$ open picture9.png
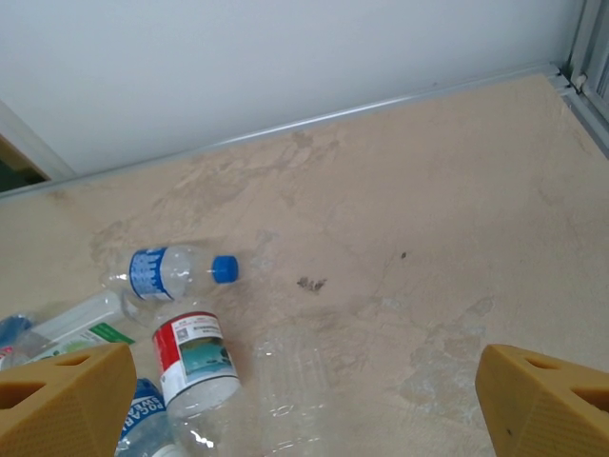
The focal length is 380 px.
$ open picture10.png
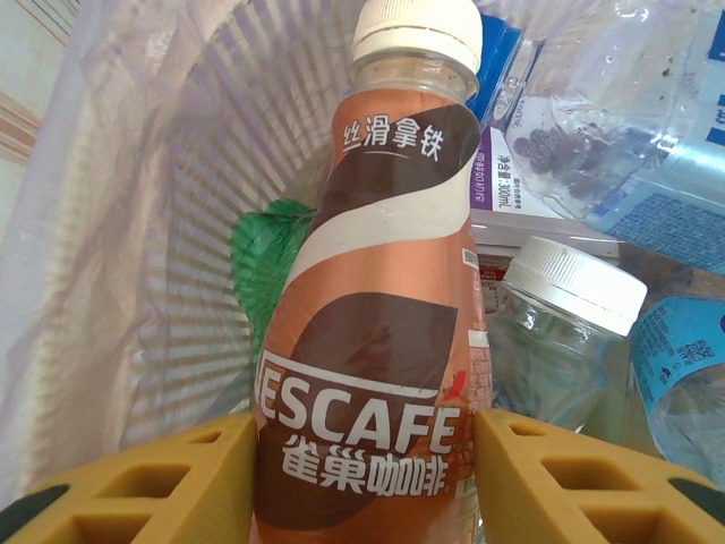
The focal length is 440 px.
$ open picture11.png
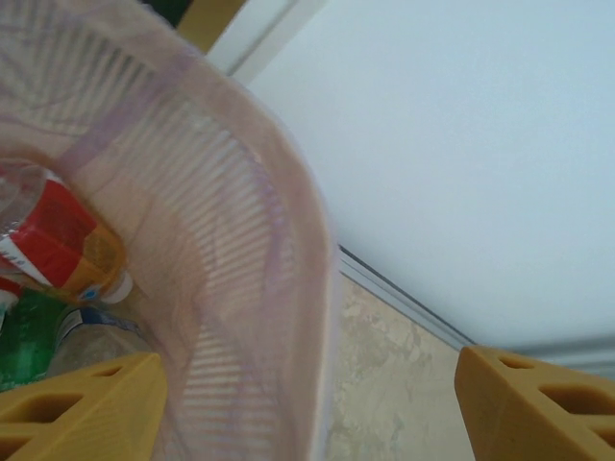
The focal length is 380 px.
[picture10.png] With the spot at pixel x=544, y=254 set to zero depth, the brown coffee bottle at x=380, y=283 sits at -0.052 meters.
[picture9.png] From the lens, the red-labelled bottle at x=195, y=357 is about 0.311 meters away.
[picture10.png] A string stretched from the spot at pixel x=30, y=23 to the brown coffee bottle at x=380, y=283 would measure 0.282 meters.
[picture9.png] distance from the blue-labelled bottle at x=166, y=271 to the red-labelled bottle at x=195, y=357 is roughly 0.122 meters
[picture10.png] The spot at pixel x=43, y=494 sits 0.062 meters from the camera.
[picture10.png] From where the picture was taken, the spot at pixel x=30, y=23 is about 0.242 meters away.
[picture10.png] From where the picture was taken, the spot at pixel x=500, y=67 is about 0.133 meters away.
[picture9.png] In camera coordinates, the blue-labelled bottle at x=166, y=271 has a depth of 0.401 meters.
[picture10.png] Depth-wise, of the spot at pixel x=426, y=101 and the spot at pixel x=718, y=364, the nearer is the spot at pixel x=426, y=101.
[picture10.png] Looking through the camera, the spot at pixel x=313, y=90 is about 0.137 meters away.
